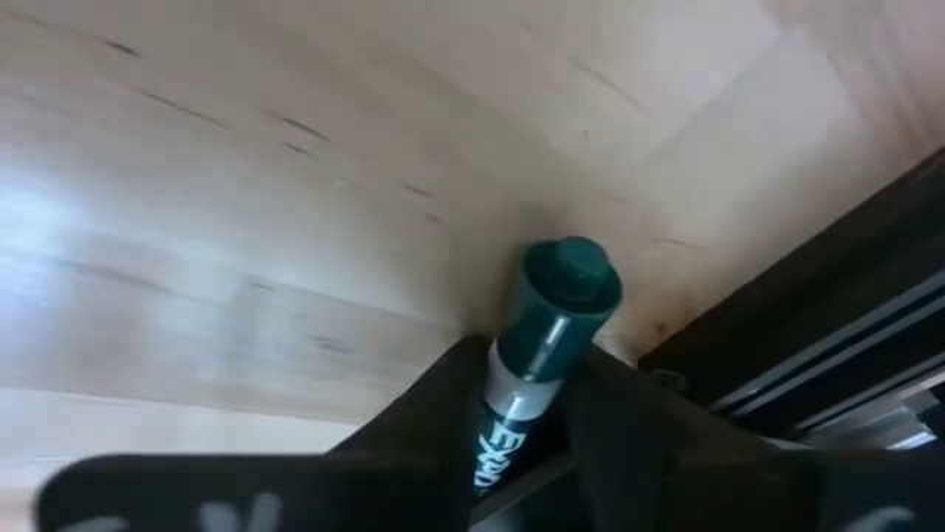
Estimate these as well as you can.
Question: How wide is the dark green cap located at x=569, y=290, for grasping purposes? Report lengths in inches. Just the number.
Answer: 0.6

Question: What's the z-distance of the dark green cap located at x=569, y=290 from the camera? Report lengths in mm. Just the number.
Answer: 77

